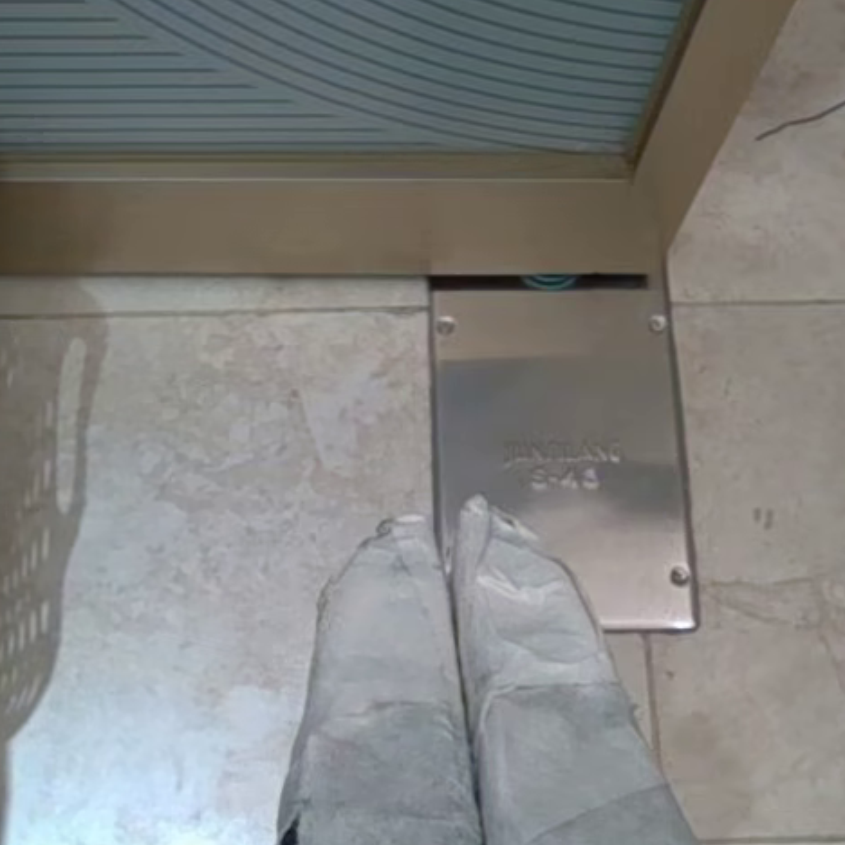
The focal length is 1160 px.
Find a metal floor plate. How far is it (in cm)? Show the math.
Location: (562, 428)
Edges: (432, 457), (685, 452)
Size in the image = sqrt((685 - 432)**2 + (457 - 452)**2) = 253 px
Physical size ~ 15.6 cm
Depth = focal length * physical size / size in the image = 1160 * 15.6 / 253 = 71.5 cm
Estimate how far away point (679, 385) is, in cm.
72.5
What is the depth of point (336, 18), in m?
0.54
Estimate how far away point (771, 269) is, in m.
0.75
